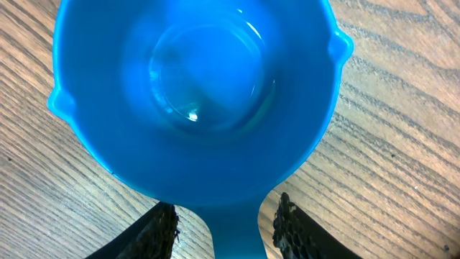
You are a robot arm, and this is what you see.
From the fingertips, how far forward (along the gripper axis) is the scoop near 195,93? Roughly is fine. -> approximately 0.04 meters
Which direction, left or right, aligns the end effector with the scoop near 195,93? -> left
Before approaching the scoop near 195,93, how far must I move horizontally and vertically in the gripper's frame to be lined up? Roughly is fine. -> 0.02 meters left, then 0.04 meters up
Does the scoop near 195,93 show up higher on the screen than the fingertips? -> yes
